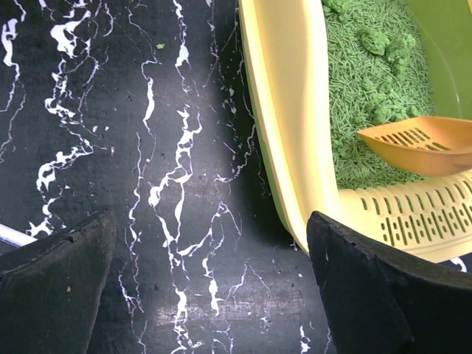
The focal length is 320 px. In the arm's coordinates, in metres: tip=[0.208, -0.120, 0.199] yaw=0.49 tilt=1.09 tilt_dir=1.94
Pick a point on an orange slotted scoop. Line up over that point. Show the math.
Orange slotted scoop: at (420, 151)
Going straight down, the gripper lands at: (172, 232)
Error right in the image ≈ 0.204 m
Error up in the image ≈ 0.069 m
Image right, in the arm's axes = (cos(yaw), sin(yaw)) = (cos(0.49), sin(0.49)) = (0.882, 0.471)
Image up, in the arm's axes = (-sin(yaw), cos(yaw)) = (-0.471, 0.882)
Move = error right × image right + error up × image up = 0.204 × (0.882, 0.471) + 0.069 × (-0.471, 0.882) = (0.147, 0.157) m
Target = tip + move = (0.208, -0.120) + (0.147, 0.157) = (0.355, 0.037) m
Distance to move = √(0.147² + 0.157²) = 0.215 m
Lined up before moving (within 0.02 m)? 0.215 ≥ 0.02, so no
